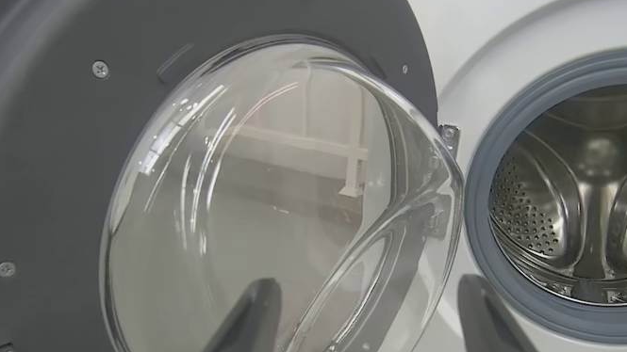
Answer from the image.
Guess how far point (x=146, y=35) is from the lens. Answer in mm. Approximately 247 mm.
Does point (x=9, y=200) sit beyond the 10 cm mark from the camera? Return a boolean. True
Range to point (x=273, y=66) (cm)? That's 30.2 cm.
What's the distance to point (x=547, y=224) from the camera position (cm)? Roughly 82.1 cm.
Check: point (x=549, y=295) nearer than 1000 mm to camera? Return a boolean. True
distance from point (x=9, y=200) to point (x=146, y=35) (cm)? It comes to 10.1 cm.
